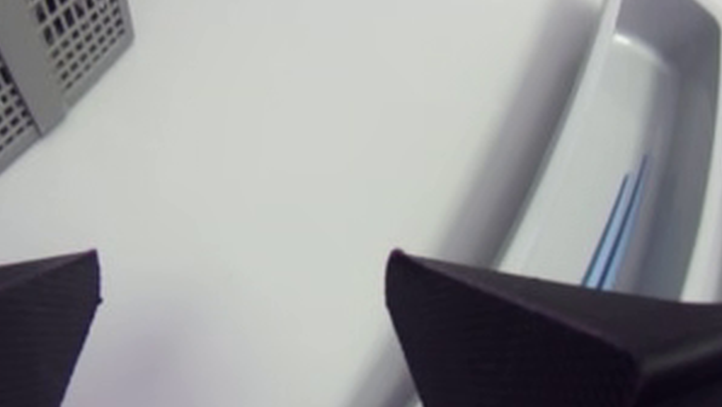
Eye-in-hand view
From where the camera sits, does point 456,316 lie nearer than point 214,228?
Answer: yes
What distance is point 238,95 from the camera at? Answer in centimeters.
Answer: 27.7 cm
Estimate the distance from the camera to point 587,64. Answer in centimeters.
Answer: 25.0 cm
